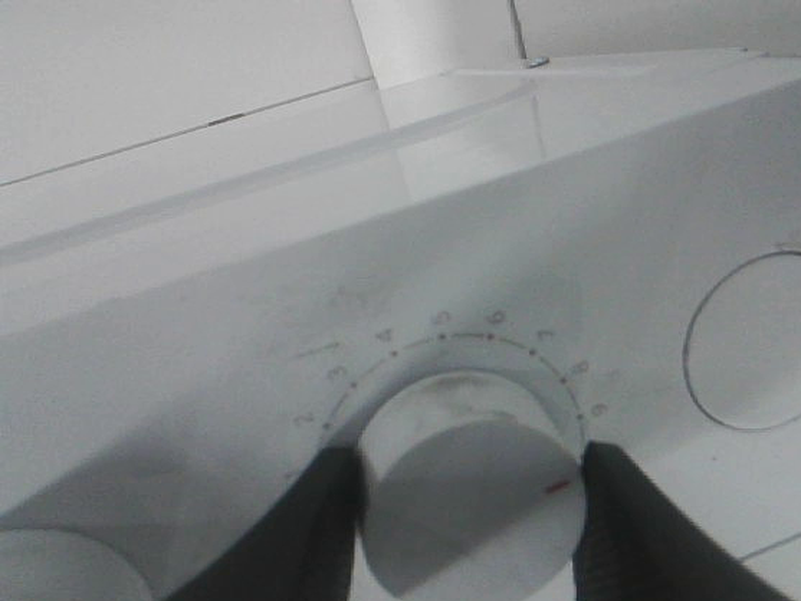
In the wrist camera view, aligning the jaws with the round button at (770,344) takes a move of 5.8 cm to the right and 1.9 cm up.
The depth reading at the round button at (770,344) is 13.5 cm.
